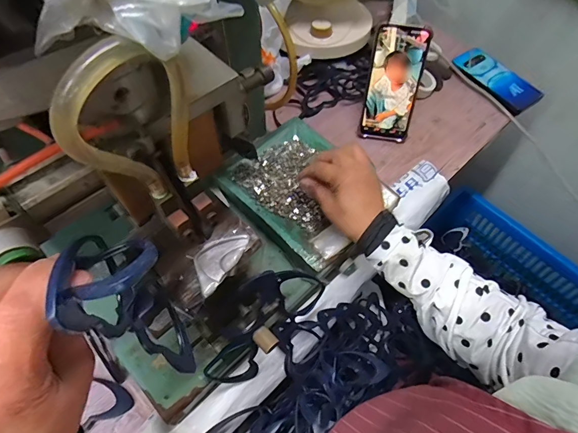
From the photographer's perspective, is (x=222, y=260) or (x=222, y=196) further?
(x=222, y=196)

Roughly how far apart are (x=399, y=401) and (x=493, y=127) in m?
0.511

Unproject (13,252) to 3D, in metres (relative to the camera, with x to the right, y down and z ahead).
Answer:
(-0.131, 0.017, 0.185)

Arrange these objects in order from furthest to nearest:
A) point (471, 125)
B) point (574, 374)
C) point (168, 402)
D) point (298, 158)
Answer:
point (471, 125), point (298, 158), point (168, 402), point (574, 374)

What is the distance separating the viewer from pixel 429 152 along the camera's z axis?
599 mm

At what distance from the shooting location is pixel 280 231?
1.461ft

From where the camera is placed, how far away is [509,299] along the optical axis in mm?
365

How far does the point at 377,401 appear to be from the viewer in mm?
339

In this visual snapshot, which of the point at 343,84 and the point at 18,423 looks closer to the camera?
the point at 18,423

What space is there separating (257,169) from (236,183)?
0.034 m

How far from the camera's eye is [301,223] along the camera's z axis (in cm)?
46.1

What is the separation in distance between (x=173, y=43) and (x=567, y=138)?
43.22 inches

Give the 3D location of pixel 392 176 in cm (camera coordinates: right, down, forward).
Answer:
(16.0, -6.2, 57.1)

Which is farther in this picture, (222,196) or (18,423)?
(222,196)

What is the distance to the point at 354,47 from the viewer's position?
0.644 meters

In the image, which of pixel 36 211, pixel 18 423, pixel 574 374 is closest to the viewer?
pixel 18 423

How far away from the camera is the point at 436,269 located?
0.385 m

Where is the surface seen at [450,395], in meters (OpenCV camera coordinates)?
(0.123, 0.136, 0.281)

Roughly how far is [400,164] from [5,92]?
524mm

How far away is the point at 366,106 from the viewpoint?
0.587 m

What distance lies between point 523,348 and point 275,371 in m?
0.263

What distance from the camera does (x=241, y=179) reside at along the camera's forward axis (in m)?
0.484

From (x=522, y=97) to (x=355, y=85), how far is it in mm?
298
